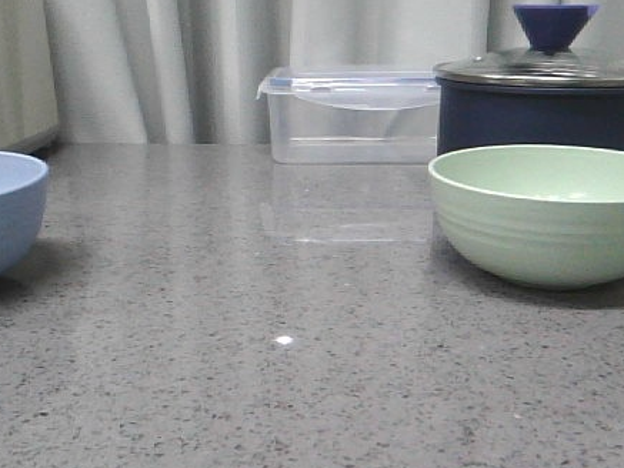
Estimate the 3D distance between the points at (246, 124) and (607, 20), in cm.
39.1
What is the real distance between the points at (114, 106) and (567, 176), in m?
0.499
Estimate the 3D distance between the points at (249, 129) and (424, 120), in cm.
19.1
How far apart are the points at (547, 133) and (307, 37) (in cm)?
34.5
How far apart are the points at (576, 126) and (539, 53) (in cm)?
8.2
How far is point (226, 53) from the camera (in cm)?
74.2
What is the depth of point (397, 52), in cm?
75.4
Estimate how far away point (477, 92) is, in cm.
48.8
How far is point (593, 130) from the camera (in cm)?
47.4
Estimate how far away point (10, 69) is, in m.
0.579
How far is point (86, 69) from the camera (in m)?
0.716
